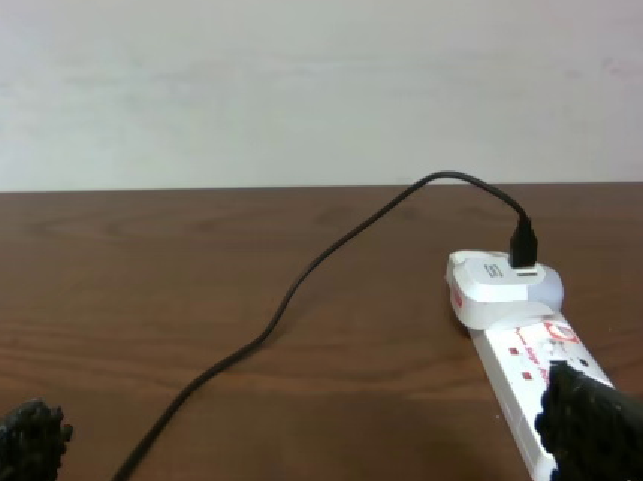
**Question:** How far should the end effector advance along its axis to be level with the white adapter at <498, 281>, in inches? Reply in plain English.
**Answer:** In the gripper's forward direction, the gap from the tips to the white adapter at <498, 281> measures 8.3 in.

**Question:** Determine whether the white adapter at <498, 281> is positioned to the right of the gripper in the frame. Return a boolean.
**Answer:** True

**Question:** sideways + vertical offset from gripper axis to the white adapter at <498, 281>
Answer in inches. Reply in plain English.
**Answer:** Aligning the claw with the white adapter at <498, 281> in the gripper's own frame takes 5.6 in to the right and 3.1 in down.

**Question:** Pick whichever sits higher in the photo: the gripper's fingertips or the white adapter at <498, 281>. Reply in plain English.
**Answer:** The white adapter at <498, 281> is higher in the photo.

